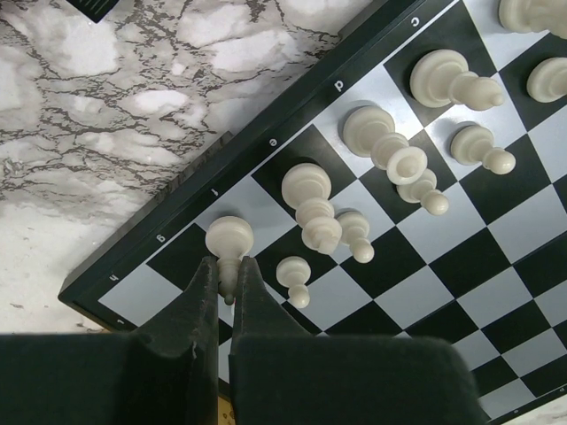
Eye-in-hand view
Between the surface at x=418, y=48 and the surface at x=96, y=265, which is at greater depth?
the surface at x=96, y=265
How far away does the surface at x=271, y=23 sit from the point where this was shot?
Depth: 14.3 cm.
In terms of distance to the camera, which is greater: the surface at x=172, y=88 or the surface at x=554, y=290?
The surface at x=554, y=290 is deeper.
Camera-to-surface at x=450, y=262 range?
About 19.4 cm from the camera.
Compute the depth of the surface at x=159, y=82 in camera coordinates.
14.6 cm from the camera.
